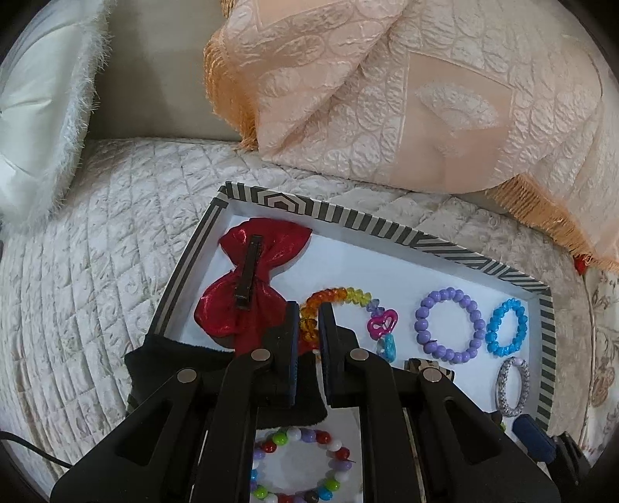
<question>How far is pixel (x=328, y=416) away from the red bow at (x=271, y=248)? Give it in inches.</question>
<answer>4.7</answer>
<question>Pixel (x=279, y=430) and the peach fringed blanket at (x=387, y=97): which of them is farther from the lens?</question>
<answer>peach fringed blanket at (x=387, y=97)</answer>
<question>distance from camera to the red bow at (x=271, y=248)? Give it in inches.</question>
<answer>6.3</answer>
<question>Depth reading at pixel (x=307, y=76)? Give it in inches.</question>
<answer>6.1</answer>
